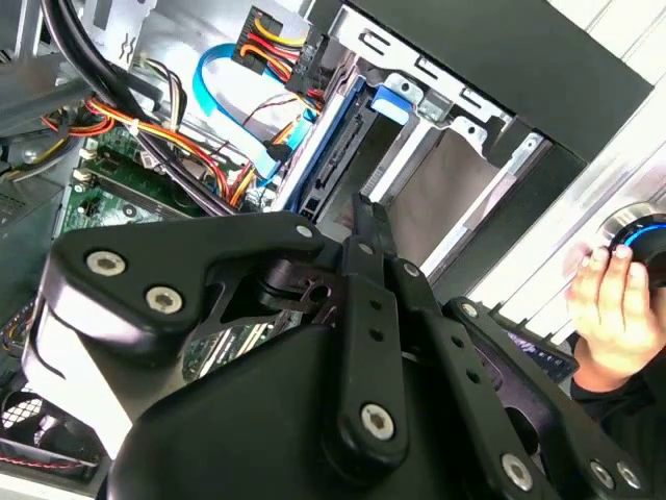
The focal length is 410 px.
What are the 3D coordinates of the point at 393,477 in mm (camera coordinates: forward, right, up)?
(65, 10, -37)

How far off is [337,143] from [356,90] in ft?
0.085

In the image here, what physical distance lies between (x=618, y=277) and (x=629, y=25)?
205mm

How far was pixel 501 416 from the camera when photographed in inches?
3.06

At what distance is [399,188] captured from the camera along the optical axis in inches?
14.13

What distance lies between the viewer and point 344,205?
0.207 meters

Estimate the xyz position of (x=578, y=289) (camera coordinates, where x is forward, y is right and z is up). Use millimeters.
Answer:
(401, 241, -41)

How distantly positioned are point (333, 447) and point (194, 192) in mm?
248

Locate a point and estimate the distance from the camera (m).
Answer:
[366, 213], 0.156 m

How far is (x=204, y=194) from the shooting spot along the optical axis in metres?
0.283

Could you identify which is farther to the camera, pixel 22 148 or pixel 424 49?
pixel 22 148

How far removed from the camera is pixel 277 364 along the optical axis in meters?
0.075

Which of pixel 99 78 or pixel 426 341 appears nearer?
pixel 426 341

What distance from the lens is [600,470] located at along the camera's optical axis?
8.1 cm

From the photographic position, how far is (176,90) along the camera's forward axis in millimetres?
270

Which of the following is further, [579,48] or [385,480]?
[579,48]

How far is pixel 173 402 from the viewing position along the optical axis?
0.199 ft

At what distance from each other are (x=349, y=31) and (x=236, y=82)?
0.192 m
